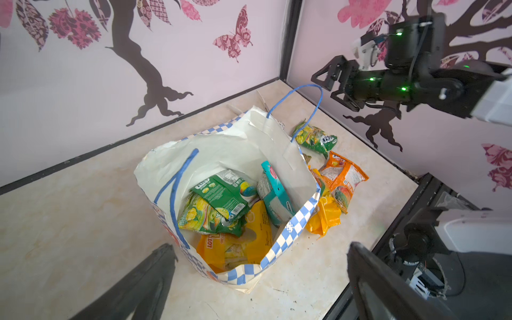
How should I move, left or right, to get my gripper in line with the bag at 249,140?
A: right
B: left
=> B
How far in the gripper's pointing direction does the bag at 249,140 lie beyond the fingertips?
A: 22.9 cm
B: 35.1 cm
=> B
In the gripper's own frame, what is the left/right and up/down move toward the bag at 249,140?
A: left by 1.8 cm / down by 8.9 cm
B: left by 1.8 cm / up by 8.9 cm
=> A
